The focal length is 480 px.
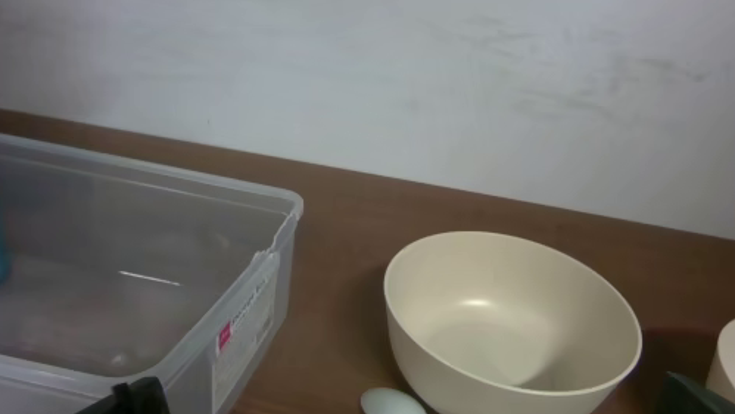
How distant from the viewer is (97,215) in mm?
378

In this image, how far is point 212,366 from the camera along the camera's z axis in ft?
0.764

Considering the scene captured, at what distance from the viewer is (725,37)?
49.6 centimetres

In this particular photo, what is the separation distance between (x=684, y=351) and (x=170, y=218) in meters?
0.429

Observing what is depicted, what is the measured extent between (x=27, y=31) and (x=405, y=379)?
0.684 meters

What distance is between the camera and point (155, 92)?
26.28 inches

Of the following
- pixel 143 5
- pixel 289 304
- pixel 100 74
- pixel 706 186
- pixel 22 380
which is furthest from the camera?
pixel 100 74

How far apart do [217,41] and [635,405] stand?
595mm

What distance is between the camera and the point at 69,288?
1.240 feet

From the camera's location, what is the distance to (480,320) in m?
0.381

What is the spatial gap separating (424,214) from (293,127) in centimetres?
21.9

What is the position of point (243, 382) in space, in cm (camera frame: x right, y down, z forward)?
(-7.7, 11.0, 30.1)

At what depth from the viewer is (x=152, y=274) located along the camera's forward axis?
393mm

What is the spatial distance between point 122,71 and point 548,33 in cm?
54.5

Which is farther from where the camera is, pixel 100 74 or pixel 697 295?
pixel 100 74

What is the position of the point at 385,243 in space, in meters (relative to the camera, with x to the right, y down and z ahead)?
(0.019, 0.038, 0.489)

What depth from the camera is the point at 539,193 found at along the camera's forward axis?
0.613 m

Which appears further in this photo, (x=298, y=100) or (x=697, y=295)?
(x=298, y=100)

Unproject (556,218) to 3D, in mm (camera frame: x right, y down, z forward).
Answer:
(238, 15, 586)

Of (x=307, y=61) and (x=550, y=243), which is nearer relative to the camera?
(x=550, y=243)

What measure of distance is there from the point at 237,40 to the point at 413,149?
0.257 meters

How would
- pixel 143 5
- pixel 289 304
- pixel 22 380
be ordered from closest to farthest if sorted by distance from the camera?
1. pixel 22 380
2. pixel 289 304
3. pixel 143 5

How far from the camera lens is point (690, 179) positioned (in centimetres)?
56.5
